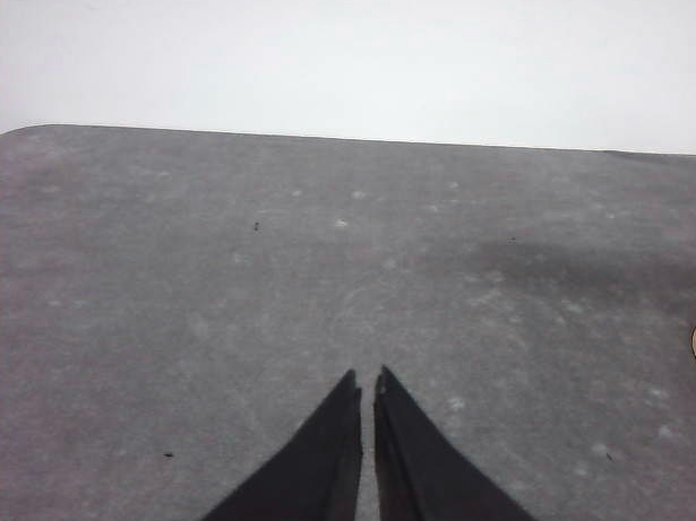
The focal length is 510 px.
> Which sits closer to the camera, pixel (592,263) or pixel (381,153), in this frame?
pixel (592,263)
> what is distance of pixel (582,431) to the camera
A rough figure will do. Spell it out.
twenty-seven centimetres
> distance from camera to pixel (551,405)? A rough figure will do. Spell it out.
twenty-nine centimetres
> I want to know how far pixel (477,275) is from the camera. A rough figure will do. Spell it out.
forty-one centimetres
